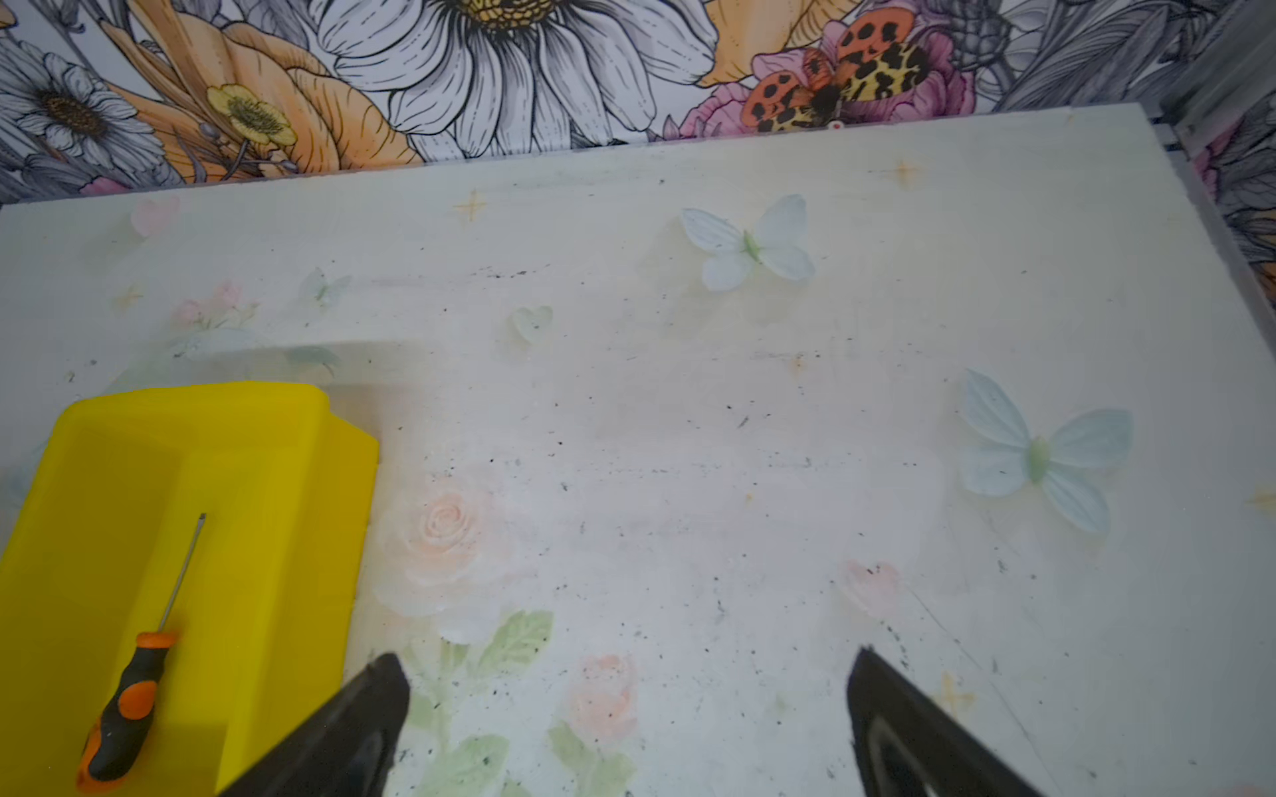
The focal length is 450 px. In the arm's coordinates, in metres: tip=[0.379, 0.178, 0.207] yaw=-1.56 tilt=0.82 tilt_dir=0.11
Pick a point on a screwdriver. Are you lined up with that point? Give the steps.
Screwdriver: at (117, 734)
Spot straight below the gripper: (656, 619)
Gap right in the picture ~ -0.329 m
Gap up in the picture ~ -0.058 m
Picture right, in the arm's axes = (cos(yaw), sin(yaw)) = (cos(-1.56), sin(-1.56)) = (0.011, -1.000)
Picture up, in the arm's axes = (-sin(yaw), cos(yaw)) = (1.000, 0.011)
Move = gap right * picture right + gap up * picture up = -0.329 * (0.011, -1.000) + (-0.058) * (1.000, 0.011) = (-0.062, 0.328) m
Target = tip + move = (0.379, 0.178) + (-0.062, 0.328) = (0.317, 0.506) m
Length of the move = sqrt((-0.062)**2 + 0.328**2) = 0.334 m
Lined up (within 0.02 m)? 0.334 >= 0.02, so no
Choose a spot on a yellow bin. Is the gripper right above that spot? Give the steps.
Yellow bin: at (246, 452)
Spot straight below the gripper: (656, 619)
Gap right in the picture ~ -0.307 m
Gap up in the picture ~ 0.111 m
Picture right, in the arm's axes = (cos(yaw), sin(yaw)) = (cos(-1.56), sin(-1.56)) = (0.011, -1.000)
Picture up, in the arm's axes = (-sin(yaw), cos(yaw)) = (1.000, 0.011)
Move = gap right * picture right + gap up * picture up = -0.307 * (0.011, -1.000) + 0.111 * (1.000, 0.011) = (0.108, 0.308) m
Target = tip + move = (0.379, 0.178) + (0.108, 0.308) = (0.487, 0.486) m
Length of the move = sqrt(0.108**2 + 0.308**2) = 0.326 m
Lined up (within 0.02 m)? 0.326 >= 0.02, so no
